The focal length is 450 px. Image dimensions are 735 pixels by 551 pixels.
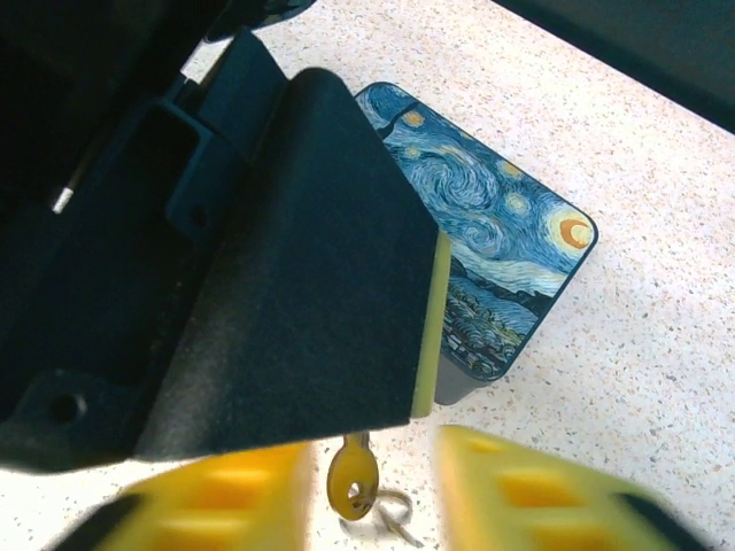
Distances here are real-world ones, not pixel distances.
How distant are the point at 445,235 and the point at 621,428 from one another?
270 mm

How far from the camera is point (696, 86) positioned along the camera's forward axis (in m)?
0.45

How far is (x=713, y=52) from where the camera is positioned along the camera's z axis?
0.43 metres

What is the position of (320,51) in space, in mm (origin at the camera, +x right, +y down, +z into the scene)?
(-45, -213, 416)

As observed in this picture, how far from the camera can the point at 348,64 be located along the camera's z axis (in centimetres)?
41.2

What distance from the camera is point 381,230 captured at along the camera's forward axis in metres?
0.07

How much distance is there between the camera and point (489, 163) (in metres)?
0.28

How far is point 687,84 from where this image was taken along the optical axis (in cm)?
45.7

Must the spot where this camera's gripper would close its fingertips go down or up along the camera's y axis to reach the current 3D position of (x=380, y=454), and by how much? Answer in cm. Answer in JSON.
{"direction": "down", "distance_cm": 6.8}

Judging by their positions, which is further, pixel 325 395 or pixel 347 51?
pixel 347 51

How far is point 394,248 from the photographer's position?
0.249 ft

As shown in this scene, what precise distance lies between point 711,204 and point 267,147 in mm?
454

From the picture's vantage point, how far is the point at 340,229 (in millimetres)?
66

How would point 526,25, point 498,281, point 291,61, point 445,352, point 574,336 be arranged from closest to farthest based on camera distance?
point 445,352
point 498,281
point 574,336
point 291,61
point 526,25

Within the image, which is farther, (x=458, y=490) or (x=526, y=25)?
(x=526, y=25)

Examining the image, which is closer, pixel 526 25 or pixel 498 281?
pixel 498 281

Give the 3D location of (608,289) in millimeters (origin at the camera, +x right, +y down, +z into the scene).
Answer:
(180, 7, 336)

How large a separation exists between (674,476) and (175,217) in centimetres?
33.8

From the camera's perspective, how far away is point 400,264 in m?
0.08

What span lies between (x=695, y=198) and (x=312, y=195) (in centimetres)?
44.5

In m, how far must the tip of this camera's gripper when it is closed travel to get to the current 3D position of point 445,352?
0.13

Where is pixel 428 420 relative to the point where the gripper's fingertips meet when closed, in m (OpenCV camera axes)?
(0.035, 0.052, 0.184)

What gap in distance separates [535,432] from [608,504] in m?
0.24

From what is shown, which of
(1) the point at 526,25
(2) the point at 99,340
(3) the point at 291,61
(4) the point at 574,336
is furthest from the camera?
(1) the point at 526,25

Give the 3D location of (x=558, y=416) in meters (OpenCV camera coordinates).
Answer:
(0.122, 0.088, 0.288)

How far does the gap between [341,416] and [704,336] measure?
1.199 ft

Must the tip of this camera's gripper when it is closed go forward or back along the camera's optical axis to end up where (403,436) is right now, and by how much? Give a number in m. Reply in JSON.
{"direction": "forward", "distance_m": 0.177}
